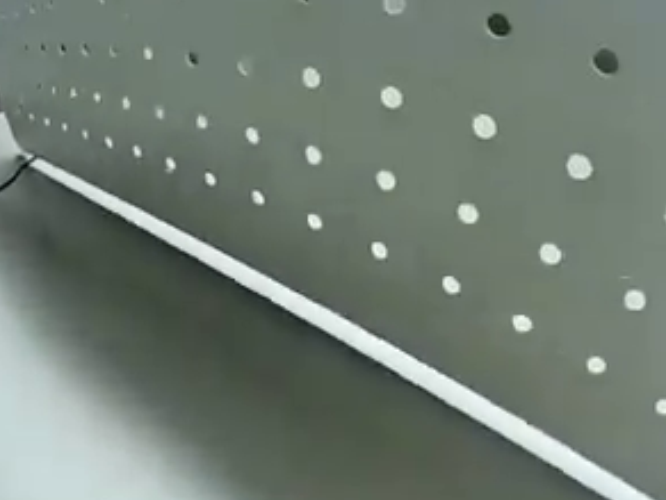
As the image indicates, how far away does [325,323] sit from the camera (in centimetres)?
19.4

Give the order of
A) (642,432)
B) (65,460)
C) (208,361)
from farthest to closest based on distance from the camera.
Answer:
(208,361), (65,460), (642,432)

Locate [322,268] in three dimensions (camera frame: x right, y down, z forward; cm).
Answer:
(-0.4, 0.7, 17.6)

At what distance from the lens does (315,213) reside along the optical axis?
163 millimetres

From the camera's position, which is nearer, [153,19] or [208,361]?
[153,19]

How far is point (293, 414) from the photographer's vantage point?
0.162 meters

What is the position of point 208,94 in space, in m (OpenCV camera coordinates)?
(-0.042, -0.056, 0.162)

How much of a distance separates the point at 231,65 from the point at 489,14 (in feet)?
0.282

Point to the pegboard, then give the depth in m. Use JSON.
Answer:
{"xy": [532, 65], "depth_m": 0.095}

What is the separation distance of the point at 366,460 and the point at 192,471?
2.29 inches

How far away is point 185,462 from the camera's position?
14.4 centimetres

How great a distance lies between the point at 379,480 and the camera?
0.469 ft

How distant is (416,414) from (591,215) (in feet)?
0.313

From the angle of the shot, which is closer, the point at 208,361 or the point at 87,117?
the point at 208,361

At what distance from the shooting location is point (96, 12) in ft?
0.557

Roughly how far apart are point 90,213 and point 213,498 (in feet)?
0.634

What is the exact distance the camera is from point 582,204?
0.343 feet

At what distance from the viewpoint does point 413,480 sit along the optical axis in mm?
143
